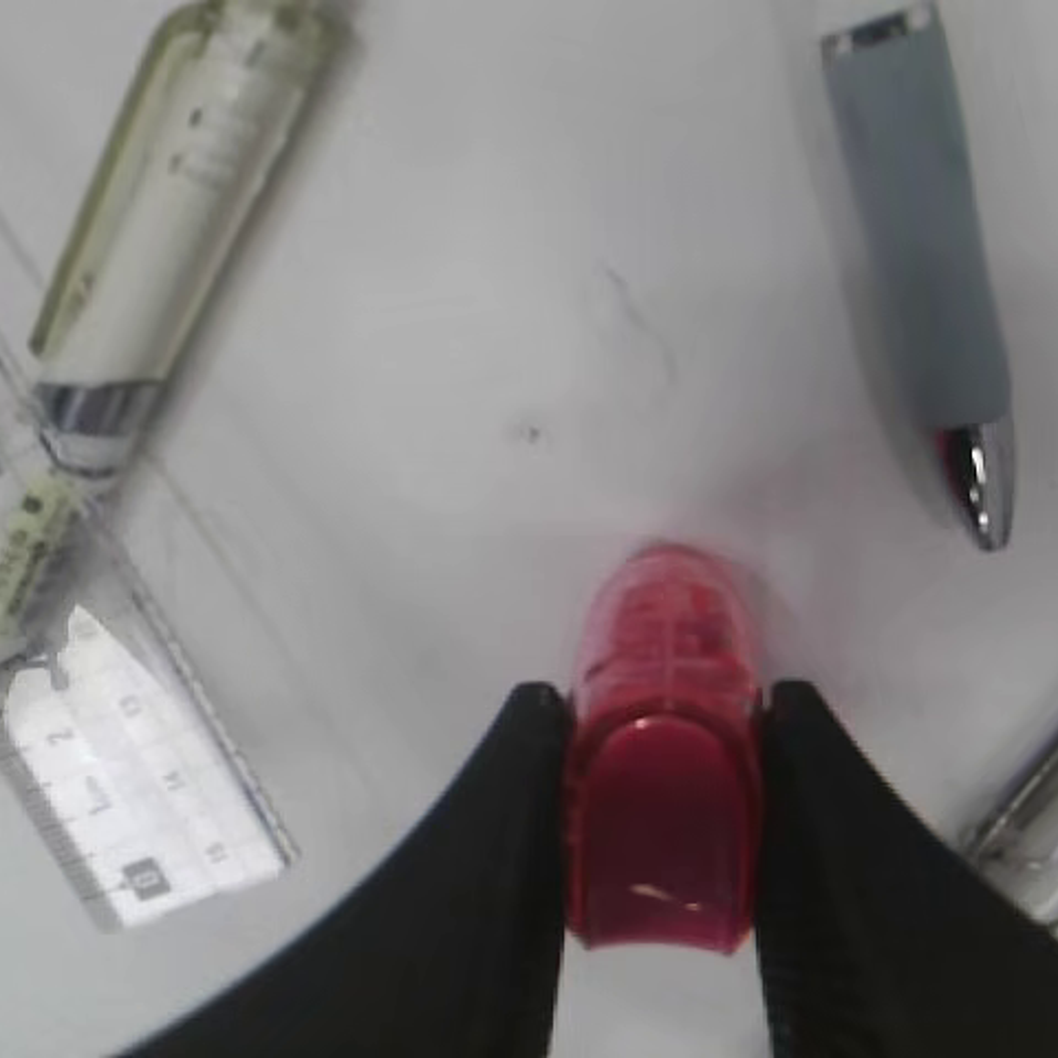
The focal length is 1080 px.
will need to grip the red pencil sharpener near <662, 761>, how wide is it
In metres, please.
Looks like 0.018 metres.
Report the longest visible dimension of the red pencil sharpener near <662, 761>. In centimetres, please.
around 4.5 centimetres
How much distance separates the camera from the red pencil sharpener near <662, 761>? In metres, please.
Approximately 0.100 metres.
